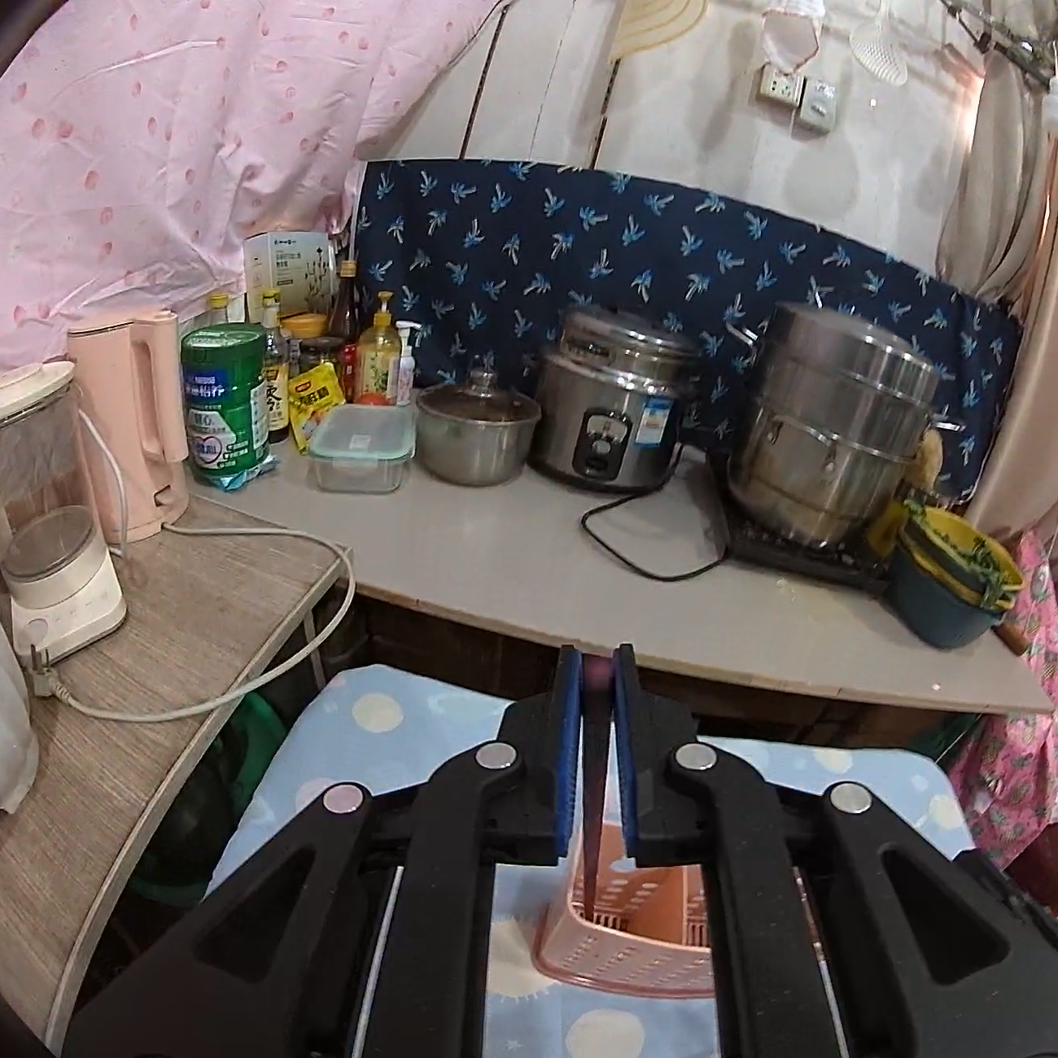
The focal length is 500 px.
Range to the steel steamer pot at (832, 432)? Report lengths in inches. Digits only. 23.3
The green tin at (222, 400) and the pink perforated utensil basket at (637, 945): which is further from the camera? green tin
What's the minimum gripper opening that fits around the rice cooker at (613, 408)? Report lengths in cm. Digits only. 22.5
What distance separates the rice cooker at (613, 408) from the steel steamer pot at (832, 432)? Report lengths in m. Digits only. 0.304
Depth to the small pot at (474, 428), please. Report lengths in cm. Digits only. 66.0
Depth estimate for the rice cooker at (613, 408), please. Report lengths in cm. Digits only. 69.3
